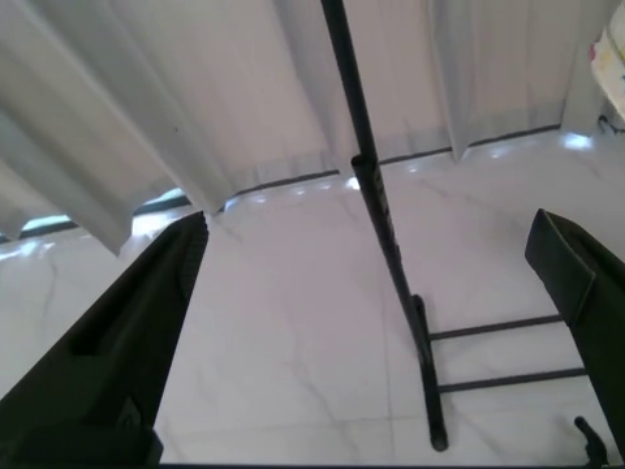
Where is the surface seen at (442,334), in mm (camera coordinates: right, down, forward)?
(352, 269, 1123)

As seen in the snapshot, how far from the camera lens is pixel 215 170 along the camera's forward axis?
159.2 centimetres

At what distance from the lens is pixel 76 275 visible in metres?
1.660

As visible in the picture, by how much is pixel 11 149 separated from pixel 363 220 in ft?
3.635

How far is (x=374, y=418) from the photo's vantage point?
105.6 centimetres

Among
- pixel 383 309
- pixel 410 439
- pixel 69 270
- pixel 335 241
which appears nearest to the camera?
pixel 410 439

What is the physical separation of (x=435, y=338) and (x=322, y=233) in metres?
0.527

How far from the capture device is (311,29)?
3.888 ft

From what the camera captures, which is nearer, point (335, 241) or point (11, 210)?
point (335, 241)

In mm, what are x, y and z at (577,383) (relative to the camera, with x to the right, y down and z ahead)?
(625, 352, 955)

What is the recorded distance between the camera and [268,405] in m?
1.159

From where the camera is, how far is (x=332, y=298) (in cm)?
129.7

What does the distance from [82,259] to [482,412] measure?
4.991 ft

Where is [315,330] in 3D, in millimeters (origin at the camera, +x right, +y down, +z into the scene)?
(12, 283, 1252)

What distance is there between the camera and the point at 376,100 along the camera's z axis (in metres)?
1.375

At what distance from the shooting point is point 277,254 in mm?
1456

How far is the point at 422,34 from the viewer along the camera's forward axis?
1.197 metres

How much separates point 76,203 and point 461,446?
4.681 ft

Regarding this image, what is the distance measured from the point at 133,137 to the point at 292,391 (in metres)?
0.973

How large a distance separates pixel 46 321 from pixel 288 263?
36.44 inches

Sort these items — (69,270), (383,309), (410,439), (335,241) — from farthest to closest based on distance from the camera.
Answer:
(69,270) → (335,241) → (383,309) → (410,439)

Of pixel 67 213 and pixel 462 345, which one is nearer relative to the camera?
pixel 462 345

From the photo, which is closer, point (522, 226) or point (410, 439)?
point (410, 439)
